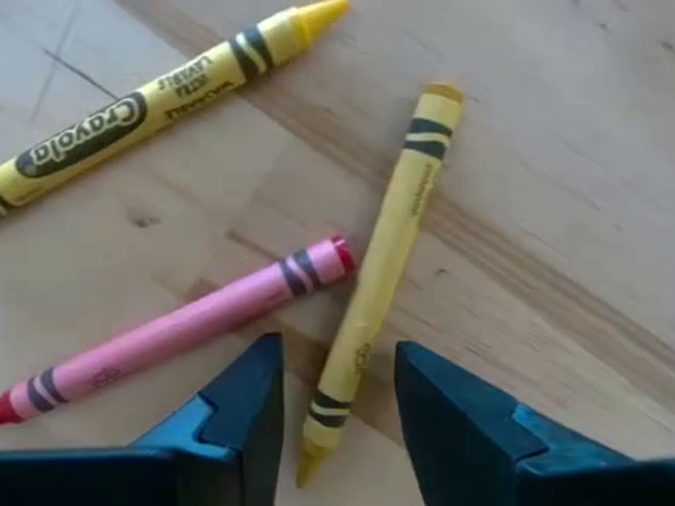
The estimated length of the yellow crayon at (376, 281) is 3.6 inches.
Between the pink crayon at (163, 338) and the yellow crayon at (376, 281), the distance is 1.8 inches.
